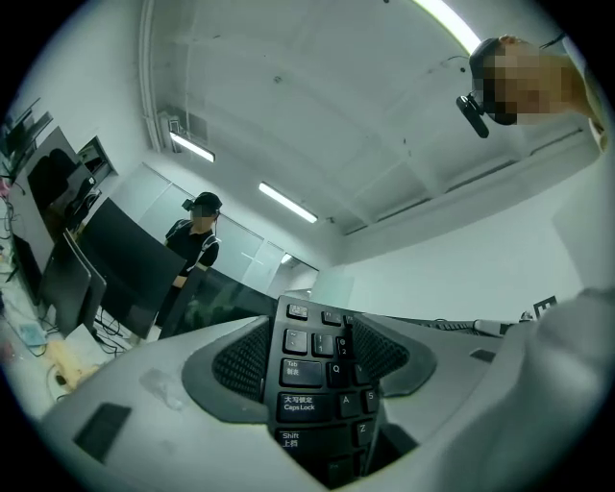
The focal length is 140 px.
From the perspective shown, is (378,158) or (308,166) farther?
(308,166)

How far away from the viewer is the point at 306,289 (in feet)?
10.778

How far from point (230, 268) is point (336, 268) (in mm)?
2077

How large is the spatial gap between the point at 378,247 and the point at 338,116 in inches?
91.98

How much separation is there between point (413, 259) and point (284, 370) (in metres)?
2.164

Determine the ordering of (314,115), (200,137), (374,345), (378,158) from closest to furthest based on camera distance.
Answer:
(374,345)
(314,115)
(378,158)
(200,137)

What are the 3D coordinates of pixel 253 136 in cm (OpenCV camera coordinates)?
(-102.2, -193.3, 216.5)

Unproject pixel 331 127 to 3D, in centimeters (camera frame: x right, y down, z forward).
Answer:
(31.4, -175.2, 181.7)

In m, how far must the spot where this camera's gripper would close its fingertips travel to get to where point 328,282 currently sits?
2.898

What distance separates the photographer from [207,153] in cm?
195.2

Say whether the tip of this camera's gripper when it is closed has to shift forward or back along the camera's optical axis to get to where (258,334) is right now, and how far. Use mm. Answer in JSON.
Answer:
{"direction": "back", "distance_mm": 37}

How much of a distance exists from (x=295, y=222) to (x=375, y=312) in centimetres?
243.7

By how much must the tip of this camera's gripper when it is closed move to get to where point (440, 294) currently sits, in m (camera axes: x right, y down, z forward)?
(1.353, 0.474, 1.056)

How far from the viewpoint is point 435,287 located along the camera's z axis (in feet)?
4.112

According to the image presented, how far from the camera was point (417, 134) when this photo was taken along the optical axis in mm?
1366

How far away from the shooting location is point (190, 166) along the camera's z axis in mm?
2442

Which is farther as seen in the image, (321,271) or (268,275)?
(321,271)

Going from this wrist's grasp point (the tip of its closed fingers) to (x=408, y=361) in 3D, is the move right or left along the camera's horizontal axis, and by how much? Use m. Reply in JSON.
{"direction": "right", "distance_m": 0.029}

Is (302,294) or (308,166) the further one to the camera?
(302,294)

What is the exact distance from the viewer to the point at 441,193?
70.10 inches

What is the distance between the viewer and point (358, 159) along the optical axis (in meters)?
2.120

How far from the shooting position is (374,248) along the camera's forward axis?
2.768m

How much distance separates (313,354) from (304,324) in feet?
0.071

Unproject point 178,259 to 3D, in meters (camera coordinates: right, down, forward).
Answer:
(-0.518, 0.062, 0.453)

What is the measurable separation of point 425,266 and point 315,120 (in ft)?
8.337

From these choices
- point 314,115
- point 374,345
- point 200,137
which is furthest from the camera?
point 200,137

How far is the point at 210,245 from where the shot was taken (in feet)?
3.041
